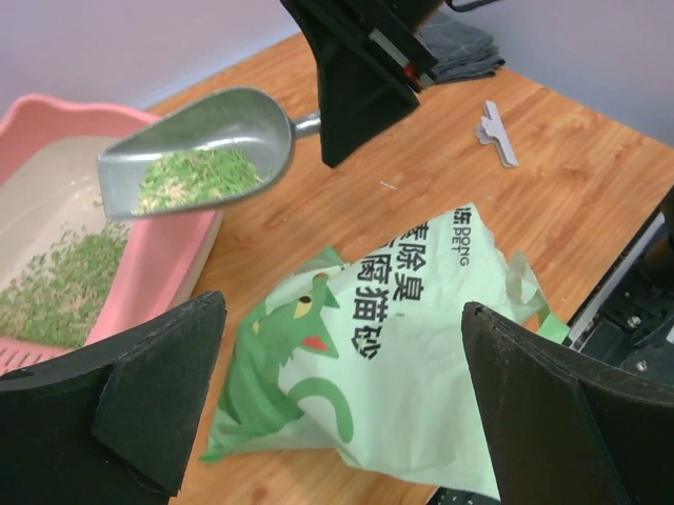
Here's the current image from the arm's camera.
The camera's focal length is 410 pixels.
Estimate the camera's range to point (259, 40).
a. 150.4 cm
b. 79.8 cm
b.
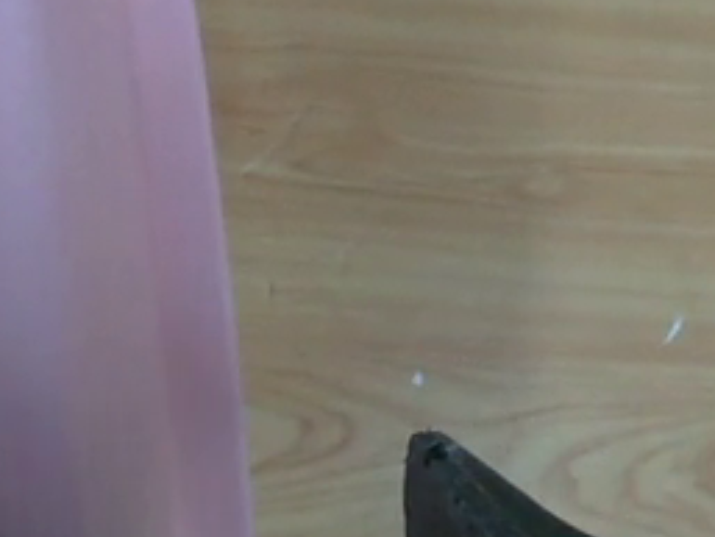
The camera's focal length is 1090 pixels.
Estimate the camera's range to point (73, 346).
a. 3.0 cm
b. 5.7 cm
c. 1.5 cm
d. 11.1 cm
d.
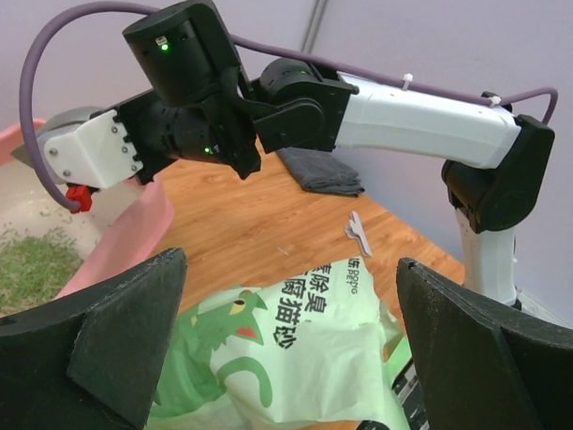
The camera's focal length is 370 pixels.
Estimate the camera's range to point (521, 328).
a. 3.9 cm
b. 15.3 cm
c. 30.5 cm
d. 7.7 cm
d.
